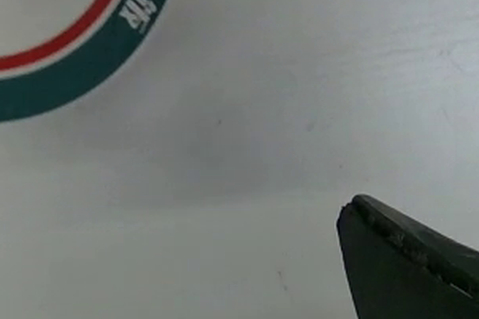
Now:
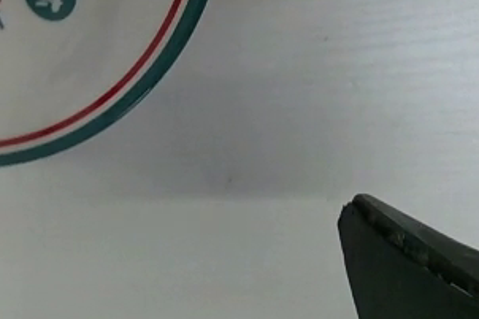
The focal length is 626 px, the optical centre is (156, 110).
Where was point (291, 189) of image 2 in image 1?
[274, 122]
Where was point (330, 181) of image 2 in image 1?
[307, 110]
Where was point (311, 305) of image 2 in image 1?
[311, 235]
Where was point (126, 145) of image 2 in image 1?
[127, 99]
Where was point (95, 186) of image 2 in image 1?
[106, 142]
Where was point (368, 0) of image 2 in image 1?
out of view
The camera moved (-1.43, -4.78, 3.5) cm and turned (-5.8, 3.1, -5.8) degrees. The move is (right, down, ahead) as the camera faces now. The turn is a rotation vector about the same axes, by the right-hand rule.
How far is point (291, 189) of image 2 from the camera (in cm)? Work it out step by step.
In image 1: (274, 122)
Lens distortion: small
Without the rotation = (274, 122) rotated by (5.8, -3.1, 5.8) degrees = (241, 69)
Disparity in y = 69 − 189 = -120 px
Pixels from centre = 69 − 110 = -41 px
Depth = (focal length × move down − pixels from centre × move ahead) ÷ disparity = (626 × (-4.78) − (-41) × 3.5) ÷ (-120) = (-2992.28 − (-143.5)) ÷ (-120) = -2848.78 ÷ (-120) = 23.7 cm
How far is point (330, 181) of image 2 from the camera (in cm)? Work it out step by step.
In image 1: (307, 110)
Lens distortion: small
Without the rotation = (307, 110) rotated by (5.8, -3.1, 5.8) degrees = (275, 60)
Disparity in y = 60 − 181 = -121 px
Pixels from centre = 60 − 110 = -50 px
Depth = (focal length × move down − pixels from centre × move ahead) ÷ disparity = (626 × (-4.78) − (-50) × 3.5) ÷ (-121) = (-2992.28 − (-175)) ÷ (-121) = -2817.28 ÷ (-121) = 23.3 cm
